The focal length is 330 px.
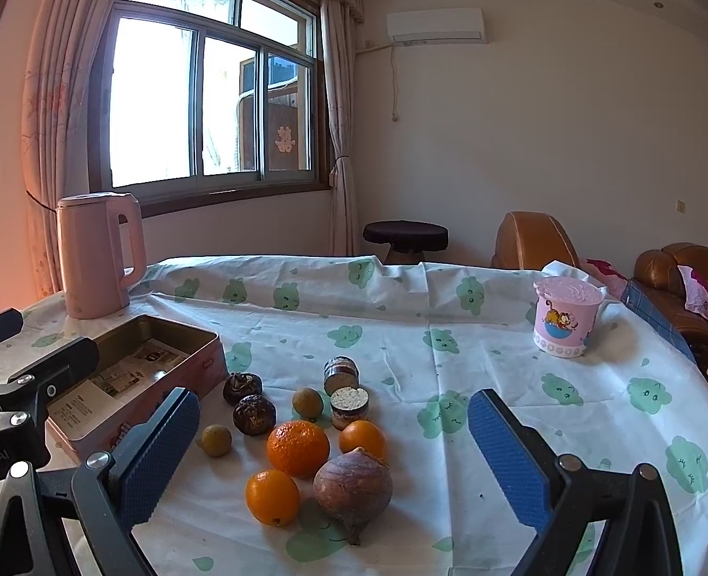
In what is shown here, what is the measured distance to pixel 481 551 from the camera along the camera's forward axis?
0.463ft

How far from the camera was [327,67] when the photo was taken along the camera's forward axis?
2029mm

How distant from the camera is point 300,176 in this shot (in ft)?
7.385

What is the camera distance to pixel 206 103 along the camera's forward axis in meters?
1.429

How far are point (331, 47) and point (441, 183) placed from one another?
136.4 cm

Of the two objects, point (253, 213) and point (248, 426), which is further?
point (253, 213)

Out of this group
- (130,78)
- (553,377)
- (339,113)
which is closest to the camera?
(553,377)

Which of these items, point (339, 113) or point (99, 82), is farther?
point (339, 113)

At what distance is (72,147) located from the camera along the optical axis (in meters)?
0.746

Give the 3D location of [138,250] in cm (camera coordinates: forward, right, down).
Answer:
(47.5, -37.2, -6.8)

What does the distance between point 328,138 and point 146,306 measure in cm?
221.6

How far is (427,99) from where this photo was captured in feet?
7.322

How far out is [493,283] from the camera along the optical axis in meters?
0.481

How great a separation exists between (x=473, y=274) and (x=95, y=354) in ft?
1.628

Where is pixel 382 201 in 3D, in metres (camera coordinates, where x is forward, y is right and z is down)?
(2.628, 0.241, -0.714)

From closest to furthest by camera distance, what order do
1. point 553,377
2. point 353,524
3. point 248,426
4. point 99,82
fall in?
point 353,524 → point 248,426 → point 553,377 → point 99,82

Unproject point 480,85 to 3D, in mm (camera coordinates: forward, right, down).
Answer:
(2017, 998, -1554)

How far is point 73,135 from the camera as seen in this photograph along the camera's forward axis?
0.723m

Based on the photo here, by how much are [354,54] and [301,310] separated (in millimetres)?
2631

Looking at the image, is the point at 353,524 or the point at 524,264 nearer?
the point at 353,524

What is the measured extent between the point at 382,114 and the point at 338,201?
84.5cm

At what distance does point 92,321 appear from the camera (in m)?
0.425

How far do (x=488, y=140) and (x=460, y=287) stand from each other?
2176 millimetres
